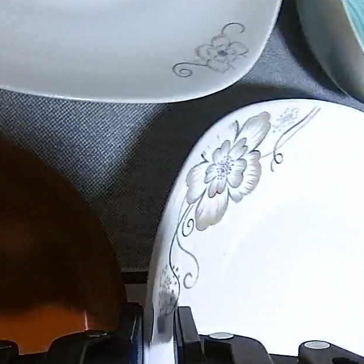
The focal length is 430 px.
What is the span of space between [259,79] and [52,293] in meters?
0.128

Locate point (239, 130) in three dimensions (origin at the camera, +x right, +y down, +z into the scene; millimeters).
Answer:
(22, -20, 166)

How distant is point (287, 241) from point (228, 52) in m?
0.089

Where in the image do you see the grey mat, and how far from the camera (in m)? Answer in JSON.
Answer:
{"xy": [71, 121], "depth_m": 0.151}

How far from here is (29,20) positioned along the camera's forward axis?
0.454 ft

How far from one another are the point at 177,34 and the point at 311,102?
6.4cm

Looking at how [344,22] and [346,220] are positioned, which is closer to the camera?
[344,22]

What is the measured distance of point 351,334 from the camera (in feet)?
0.720

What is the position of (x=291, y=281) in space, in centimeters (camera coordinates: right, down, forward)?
(5.2, 4.6, 19.9)

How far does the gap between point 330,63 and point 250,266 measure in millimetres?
99

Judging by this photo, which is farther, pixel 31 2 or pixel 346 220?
pixel 346 220

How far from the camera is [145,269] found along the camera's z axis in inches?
6.39

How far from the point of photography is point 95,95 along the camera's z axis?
132 mm

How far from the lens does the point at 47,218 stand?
14.1 centimetres

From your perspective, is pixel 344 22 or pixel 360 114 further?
pixel 360 114

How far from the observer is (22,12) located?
138 mm

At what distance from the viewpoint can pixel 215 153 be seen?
6.29 inches

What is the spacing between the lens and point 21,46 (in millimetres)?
133
